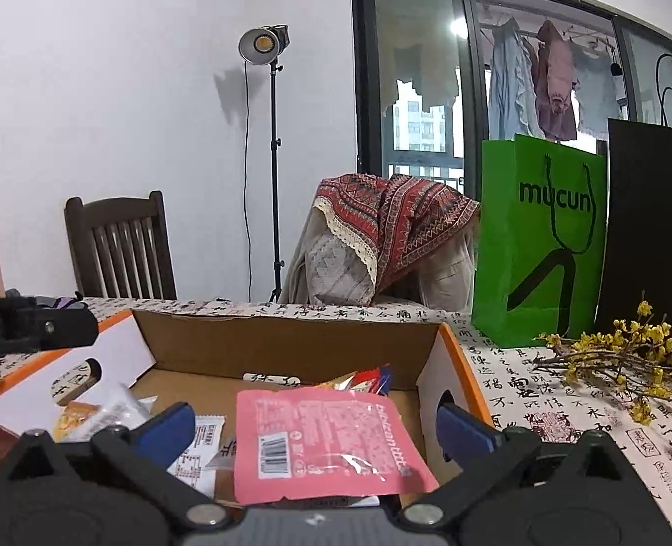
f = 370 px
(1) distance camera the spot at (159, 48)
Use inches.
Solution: 41.6 inches, roughly.
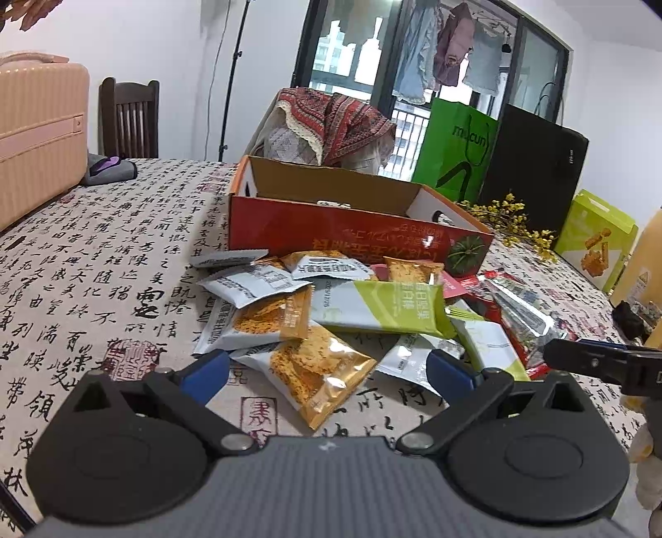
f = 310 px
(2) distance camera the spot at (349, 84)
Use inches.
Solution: 89.7 inches, roughly.
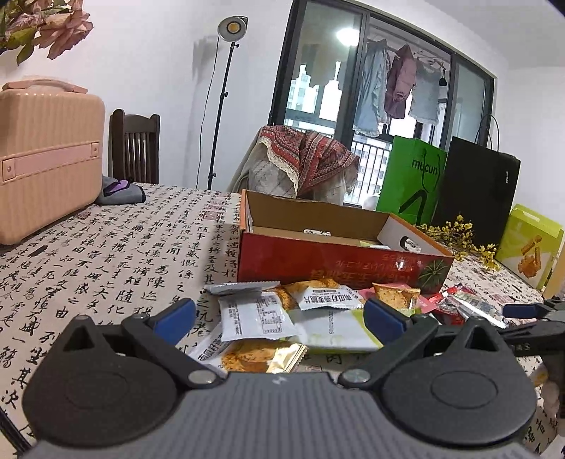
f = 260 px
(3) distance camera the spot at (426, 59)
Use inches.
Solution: 94.2 inches, roughly.
